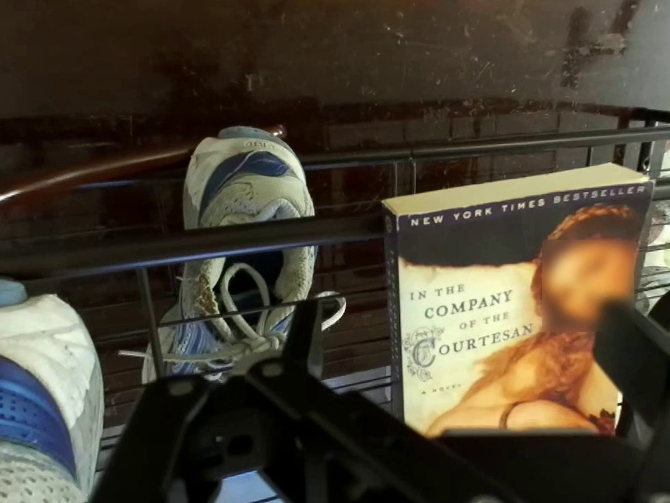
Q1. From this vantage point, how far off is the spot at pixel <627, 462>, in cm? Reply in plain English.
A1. Close to 8.5 centimetres.

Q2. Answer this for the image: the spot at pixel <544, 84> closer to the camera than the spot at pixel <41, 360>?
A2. nope

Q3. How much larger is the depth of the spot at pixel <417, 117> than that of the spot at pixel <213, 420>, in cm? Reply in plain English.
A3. About 45.4 centimetres.

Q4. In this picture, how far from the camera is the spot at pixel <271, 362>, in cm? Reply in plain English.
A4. Estimated at 11.7 centimetres.

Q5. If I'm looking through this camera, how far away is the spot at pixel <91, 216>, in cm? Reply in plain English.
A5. Roughly 51.1 centimetres from the viewpoint.

